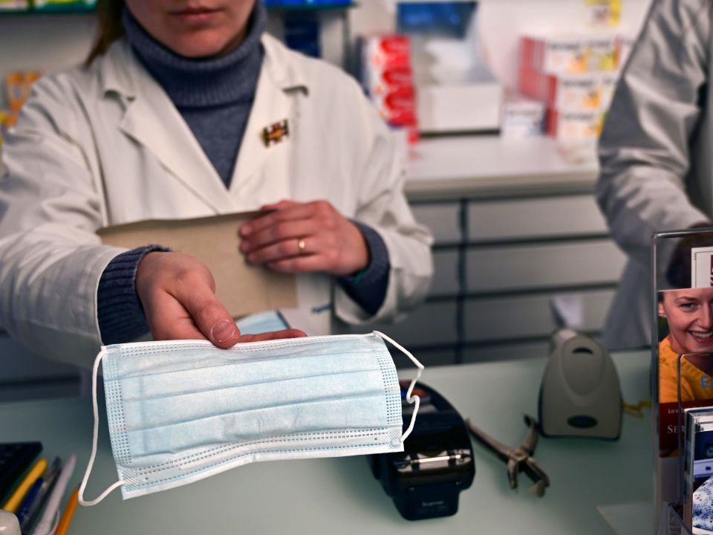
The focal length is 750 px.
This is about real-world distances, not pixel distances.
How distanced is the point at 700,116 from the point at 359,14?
1.74 m

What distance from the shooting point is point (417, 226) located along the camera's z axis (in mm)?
1399

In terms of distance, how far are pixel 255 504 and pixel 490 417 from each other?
35cm

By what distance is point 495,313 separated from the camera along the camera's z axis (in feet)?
8.39

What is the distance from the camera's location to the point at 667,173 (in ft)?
4.60

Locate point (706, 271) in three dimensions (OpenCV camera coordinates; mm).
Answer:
(330, 4, 703)

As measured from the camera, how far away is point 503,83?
3.05 meters

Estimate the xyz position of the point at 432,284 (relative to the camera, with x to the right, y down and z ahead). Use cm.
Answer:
(25, 5, 244)

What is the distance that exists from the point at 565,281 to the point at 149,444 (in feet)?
7.04

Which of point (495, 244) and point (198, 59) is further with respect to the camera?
point (495, 244)

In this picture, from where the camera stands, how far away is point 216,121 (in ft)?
4.18

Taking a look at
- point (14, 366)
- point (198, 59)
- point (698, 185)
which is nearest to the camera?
point (198, 59)

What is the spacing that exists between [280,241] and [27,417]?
427 millimetres

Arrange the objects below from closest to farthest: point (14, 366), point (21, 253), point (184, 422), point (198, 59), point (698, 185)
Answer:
point (184, 422) < point (21, 253) < point (198, 59) < point (698, 185) < point (14, 366)

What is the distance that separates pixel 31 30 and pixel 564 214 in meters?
2.00

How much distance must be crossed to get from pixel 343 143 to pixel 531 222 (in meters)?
1.22

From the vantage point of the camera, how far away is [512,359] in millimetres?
2731

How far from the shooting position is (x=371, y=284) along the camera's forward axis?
123 cm

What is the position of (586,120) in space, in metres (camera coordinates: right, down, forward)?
(0.85, -0.54, 2.74)

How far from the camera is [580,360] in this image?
0.94 m

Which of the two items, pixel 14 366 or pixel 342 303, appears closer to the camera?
pixel 342 303

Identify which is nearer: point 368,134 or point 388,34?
point 368,134

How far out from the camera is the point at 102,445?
963 mm
